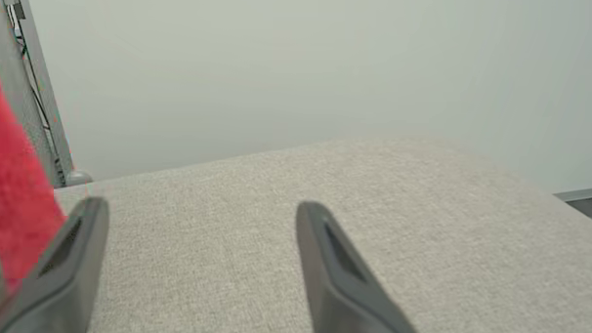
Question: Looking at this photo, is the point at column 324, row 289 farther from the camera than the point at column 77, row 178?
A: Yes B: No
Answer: B

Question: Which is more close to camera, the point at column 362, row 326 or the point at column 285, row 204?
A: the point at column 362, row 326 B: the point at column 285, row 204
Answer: A

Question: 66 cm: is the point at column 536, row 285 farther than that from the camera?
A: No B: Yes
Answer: A

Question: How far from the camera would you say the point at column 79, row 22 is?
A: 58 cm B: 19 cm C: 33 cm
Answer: A

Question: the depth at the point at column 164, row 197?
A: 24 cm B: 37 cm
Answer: B

